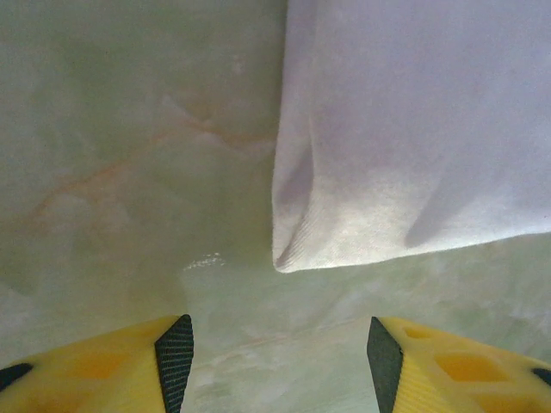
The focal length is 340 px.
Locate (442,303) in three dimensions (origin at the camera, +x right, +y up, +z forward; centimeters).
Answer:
(6.9, -4.0, 13.9)

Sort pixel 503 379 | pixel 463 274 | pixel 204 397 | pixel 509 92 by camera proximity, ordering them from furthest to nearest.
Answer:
pixel 463 274 → pixel 204 397 → pixel 509 92 → pixel 503 379

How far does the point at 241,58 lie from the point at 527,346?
0.678ft

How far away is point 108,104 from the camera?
72mm

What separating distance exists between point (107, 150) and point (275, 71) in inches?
1.71

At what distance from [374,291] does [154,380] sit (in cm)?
8.1

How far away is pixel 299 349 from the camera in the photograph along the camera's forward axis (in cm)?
12.0

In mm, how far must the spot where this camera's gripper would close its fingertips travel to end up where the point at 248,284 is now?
13

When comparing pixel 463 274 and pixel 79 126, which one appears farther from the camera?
pixel 463 274

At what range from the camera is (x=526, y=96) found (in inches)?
3.25

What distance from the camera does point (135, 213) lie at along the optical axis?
0.271 feet

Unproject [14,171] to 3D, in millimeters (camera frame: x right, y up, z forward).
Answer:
(-55, 7, 71)

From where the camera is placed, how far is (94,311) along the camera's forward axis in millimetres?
88

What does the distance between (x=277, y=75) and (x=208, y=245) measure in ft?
0.157

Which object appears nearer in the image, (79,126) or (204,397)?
(79,126)

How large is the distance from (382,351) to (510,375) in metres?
0.028

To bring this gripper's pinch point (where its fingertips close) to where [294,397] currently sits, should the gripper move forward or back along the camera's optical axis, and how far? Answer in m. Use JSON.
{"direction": "forward", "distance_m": 0.034}

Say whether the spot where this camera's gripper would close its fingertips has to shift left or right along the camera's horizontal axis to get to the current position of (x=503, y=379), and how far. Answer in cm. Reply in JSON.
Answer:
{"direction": "right", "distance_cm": 4.0}

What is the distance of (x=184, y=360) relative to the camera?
0.288 feet

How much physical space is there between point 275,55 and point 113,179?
48 millimetres

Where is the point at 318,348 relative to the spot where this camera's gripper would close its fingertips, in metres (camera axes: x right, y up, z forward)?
(0.014, -0.022, 0.028)

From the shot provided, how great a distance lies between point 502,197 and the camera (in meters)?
0.091

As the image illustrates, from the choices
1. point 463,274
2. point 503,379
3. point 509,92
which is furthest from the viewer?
point 463,274

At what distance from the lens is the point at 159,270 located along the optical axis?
0.090 m

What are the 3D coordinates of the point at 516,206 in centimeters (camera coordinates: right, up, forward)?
(6.7, 0.0, 9.4)

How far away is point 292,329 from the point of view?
0.377ft

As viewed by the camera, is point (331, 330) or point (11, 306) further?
point (331, 330)
